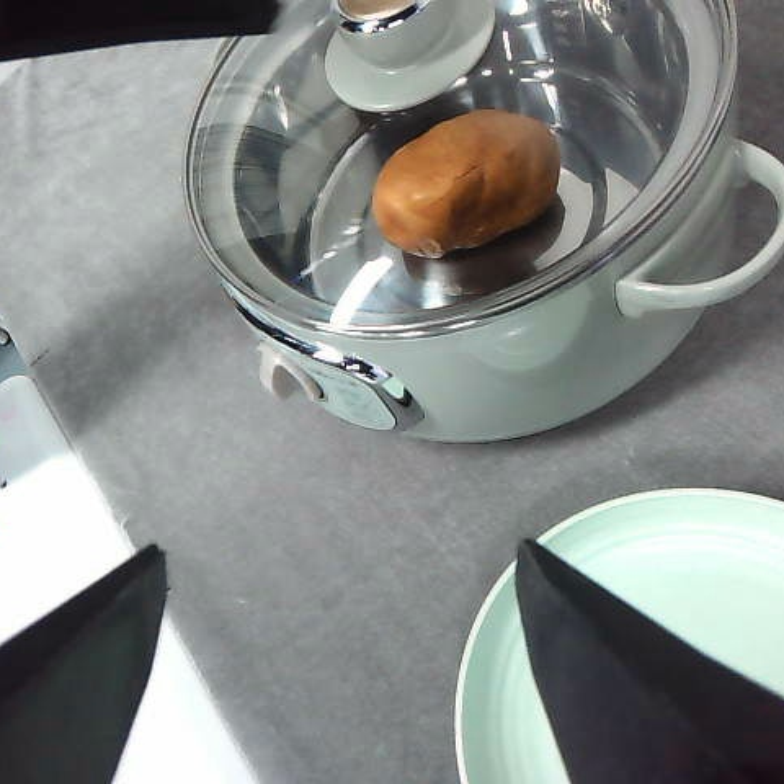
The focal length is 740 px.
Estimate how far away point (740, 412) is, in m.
0.356
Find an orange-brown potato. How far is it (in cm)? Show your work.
Position in the image: (467, 182)
Opposite edges: (375, 222), (557, 141)
Size in pixels = √((557 − 375)² + (222 − 141)²) = 199 px
Real size ≈ 9.5 cm
Distance from the camera = focal length × real size / size in pixels = 740 × 9.5 / 199 = 35.3 cm
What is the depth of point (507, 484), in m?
0.384
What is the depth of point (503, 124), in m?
0.350
